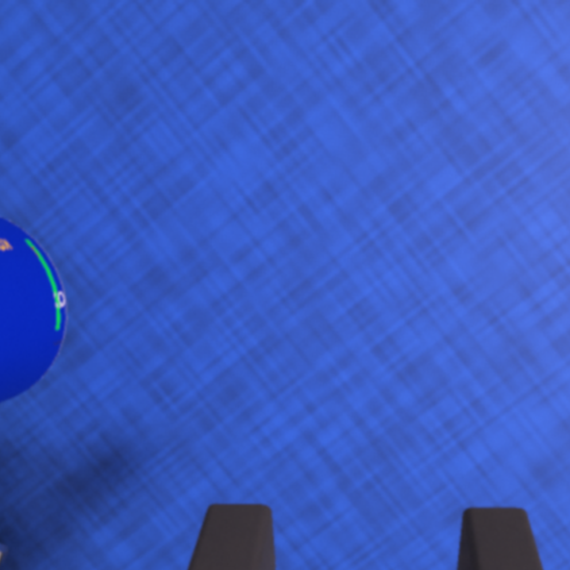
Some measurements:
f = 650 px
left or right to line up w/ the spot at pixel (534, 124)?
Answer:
Right
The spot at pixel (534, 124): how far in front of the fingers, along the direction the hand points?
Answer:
14.3 cm
